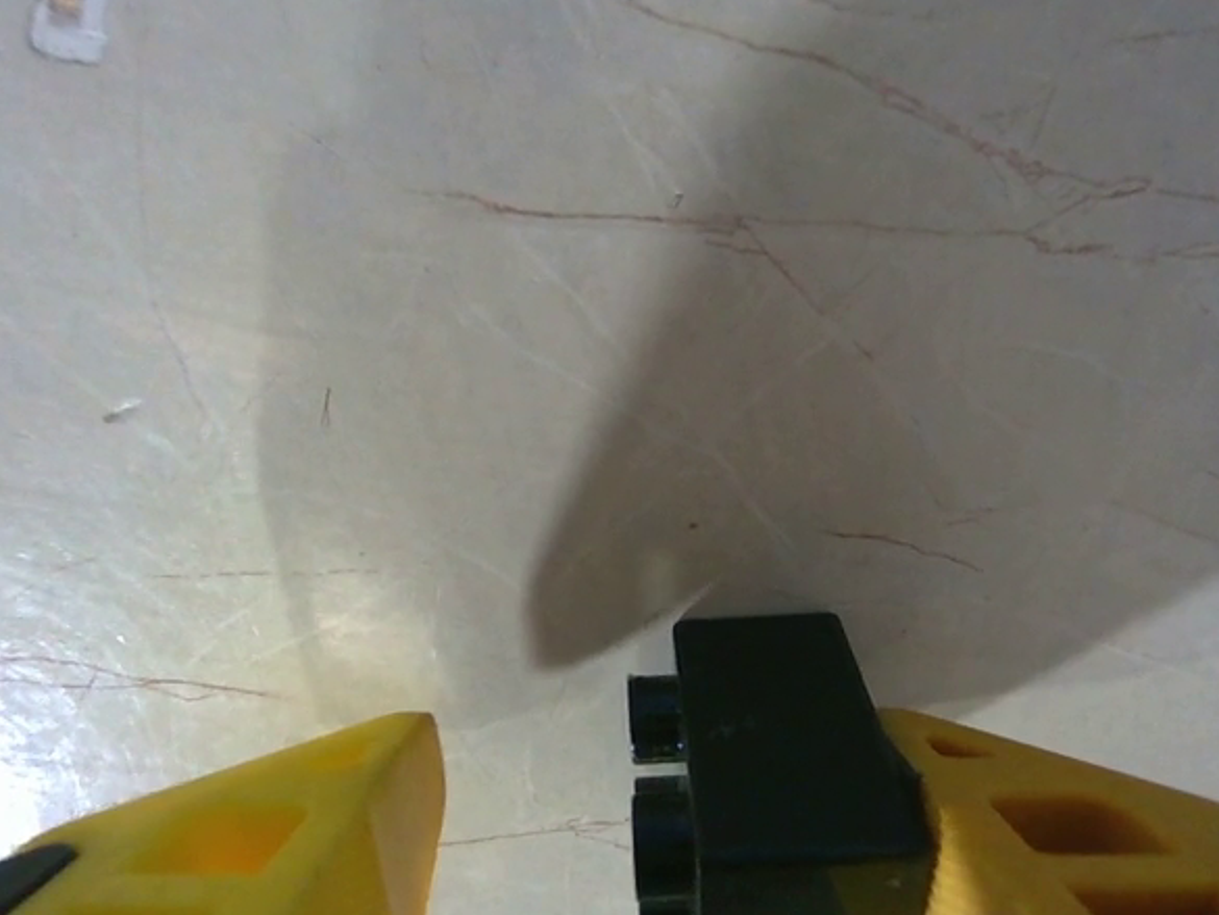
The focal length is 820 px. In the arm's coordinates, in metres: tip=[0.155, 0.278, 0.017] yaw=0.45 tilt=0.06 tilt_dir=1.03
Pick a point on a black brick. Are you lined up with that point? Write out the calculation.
Black brick: pixel (778, 776)
Spot straight below the gripper: (645, 755)
Gap right in the picture: about 0.011 m
Gap up in the picture: about 0.015 m (as if seen from straight overhead; perspective puts the point's pixel below the landing spot)
Picture right, in the arm's axes = (cos(yaw), sin(yaw)) = (cos(0.45), sin(0.45)) = (0.900, 0.435)
Picture up, in the arm's axes = (-sin(yaw), cos(yaw)) = (-0.435, 0.900)
Move = gap right * picture right + gap up * picture up = 0.011 * (0.900, 0.435) + 0.015 * (-0.435, 0.900) = (0.003, 0.018) m
Target = tip + move = (0.155, 0.278) + (0.003, 0.018) = (0.158, 0.296) m
Distance to move = sqrt(0.003^2 + 0.018^2) = 0.018 m
Lined up (within 0.02 m)? 0.018 < 0.02, so yes
